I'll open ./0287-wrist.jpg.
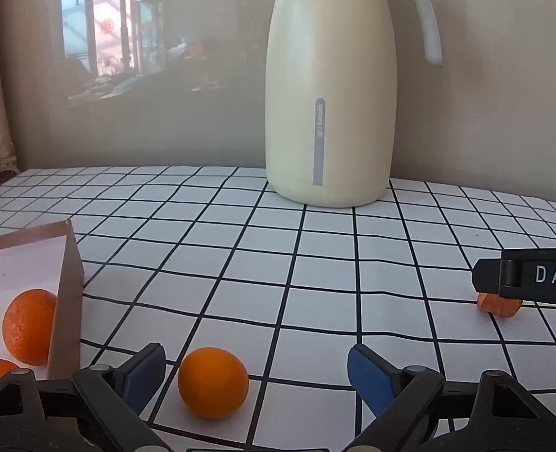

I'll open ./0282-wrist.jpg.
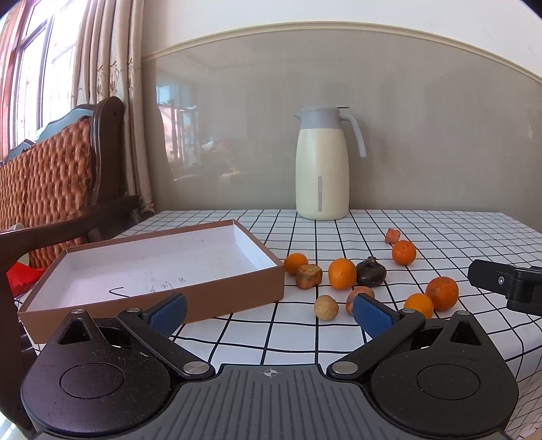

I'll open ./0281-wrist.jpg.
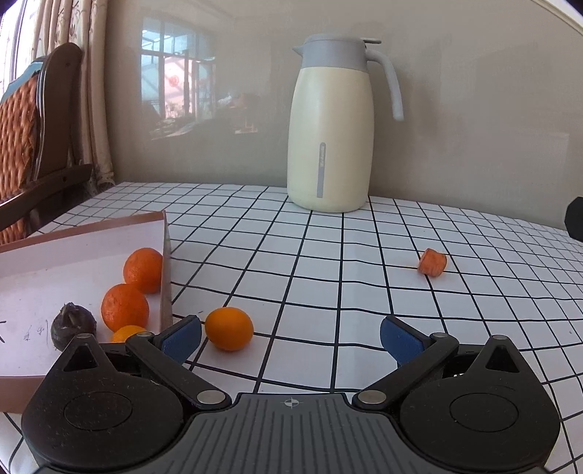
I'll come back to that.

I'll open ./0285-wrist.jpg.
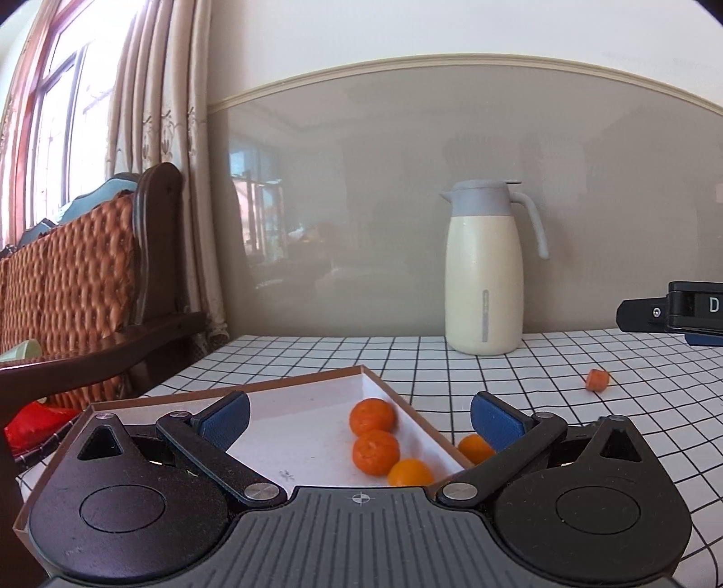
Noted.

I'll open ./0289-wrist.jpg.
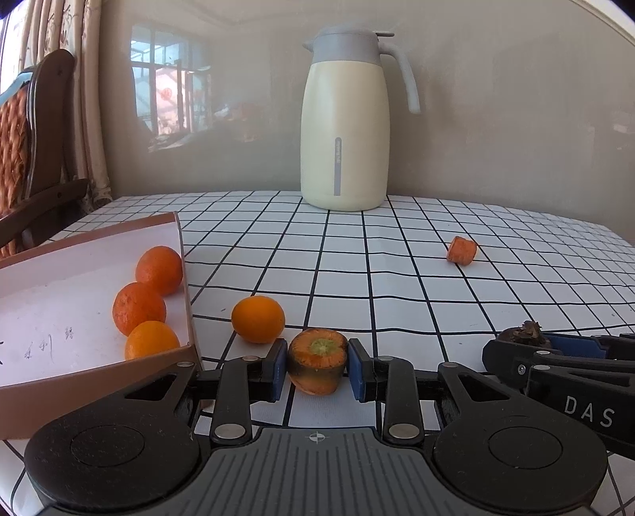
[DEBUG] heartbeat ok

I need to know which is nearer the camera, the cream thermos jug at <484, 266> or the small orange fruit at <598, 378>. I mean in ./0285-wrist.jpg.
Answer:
The small orange fruit
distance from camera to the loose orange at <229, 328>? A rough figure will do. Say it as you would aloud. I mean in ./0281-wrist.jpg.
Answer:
Seventeen centimetres
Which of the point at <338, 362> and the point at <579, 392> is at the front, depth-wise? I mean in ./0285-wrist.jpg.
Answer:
The point at <579, 392>
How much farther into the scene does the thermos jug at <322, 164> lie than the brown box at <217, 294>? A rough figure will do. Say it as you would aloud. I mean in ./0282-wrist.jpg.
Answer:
Twenty-nine centimetres
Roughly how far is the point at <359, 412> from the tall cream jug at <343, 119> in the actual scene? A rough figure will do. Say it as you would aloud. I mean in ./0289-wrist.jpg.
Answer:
Thirty-four centimetres
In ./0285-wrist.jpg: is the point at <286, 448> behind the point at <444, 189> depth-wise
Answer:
No
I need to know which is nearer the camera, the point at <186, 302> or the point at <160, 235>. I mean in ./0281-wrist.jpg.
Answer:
The point at <186, 302>
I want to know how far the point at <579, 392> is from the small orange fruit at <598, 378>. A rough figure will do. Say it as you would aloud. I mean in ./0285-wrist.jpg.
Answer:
Three centimetres
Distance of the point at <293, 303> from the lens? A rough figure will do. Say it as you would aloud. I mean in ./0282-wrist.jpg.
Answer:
Twenty-nine centimetres
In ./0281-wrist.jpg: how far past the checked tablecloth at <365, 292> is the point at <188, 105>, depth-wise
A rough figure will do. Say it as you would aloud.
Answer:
Twenty-six centimetres
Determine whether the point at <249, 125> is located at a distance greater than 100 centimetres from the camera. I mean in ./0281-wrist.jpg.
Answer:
No
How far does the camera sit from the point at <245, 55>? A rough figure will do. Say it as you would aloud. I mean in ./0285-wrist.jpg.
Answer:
Sixty-one centimetres
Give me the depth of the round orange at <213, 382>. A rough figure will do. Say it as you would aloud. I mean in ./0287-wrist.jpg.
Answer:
Thirteen centimetres
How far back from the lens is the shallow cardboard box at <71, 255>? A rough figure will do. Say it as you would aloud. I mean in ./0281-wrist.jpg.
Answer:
Twenty-five centimetres
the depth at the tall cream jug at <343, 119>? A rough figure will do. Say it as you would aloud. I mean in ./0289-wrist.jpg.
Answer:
Thirty-five centimetres
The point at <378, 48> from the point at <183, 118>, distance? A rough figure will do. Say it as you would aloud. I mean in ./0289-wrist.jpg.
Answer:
Thirty-nine centimetres
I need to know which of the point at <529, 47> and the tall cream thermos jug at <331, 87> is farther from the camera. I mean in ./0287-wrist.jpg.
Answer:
The point at <529, 47>
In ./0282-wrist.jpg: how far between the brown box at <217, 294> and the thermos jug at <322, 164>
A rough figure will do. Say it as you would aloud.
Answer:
Forty centimetres
